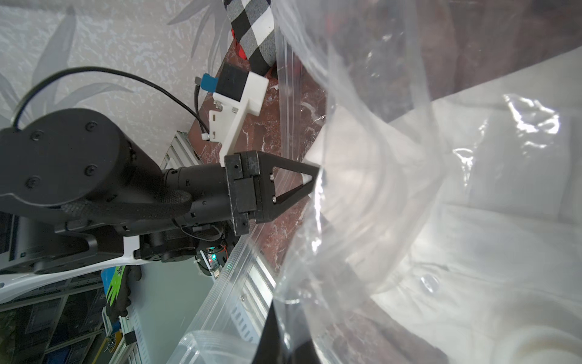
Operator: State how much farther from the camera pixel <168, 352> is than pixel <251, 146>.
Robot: 86 millimeters.
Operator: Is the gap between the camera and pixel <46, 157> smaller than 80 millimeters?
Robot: No.
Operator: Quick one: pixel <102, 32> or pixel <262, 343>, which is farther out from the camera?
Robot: Pixel <102, 32>.
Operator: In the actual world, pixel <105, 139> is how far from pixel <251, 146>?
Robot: 296 millimeters.
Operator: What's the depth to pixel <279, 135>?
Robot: 376 millimeters.
